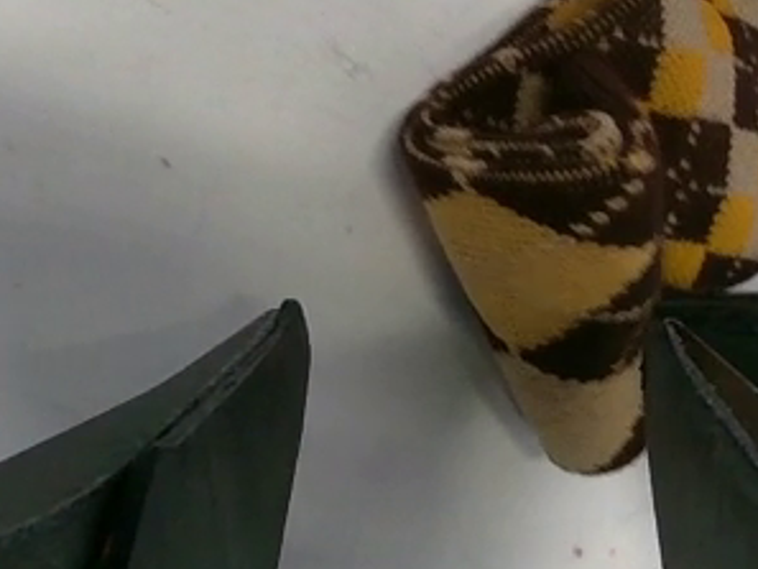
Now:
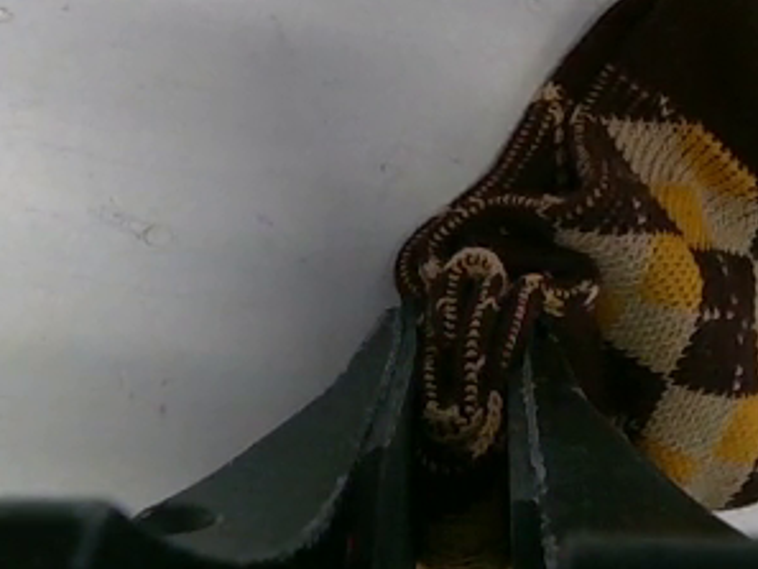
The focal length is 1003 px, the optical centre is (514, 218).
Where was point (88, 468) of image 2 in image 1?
[288, 276]
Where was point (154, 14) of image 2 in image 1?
out of view
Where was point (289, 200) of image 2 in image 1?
[451, 62]
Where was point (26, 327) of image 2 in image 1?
[260, 140]
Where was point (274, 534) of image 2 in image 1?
on the gripper
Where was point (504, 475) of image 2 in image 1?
moved
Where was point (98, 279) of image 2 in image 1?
[316, 106]
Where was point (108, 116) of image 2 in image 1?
out of view
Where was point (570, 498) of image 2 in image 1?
on the gripper
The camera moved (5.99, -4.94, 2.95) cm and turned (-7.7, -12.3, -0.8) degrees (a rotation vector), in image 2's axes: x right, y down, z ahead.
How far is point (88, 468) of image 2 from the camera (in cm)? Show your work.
In image 1: (288, 276)
Lens distortion: small
Corrected for the turn = (288, 276) rotated by (7.7, 12.3, 0.8) degrees = (507, 139)
Shift in x = 507 − 88 = 419 px
Pixels from centre = 507 − 514 = -7 px
Depth = (focal length × move right − pixels from centre × move ahead) / shift = (1003 × 5.99 − (-7) × 2.95) / 419 = (6007.97 − (-20.65)) / 419 = 6028.62 / 419 = 14.4 cm
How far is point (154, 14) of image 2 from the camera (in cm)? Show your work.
In image 1: out of view, so can't triangulate
Depth by eye ≈ 12.9 cm
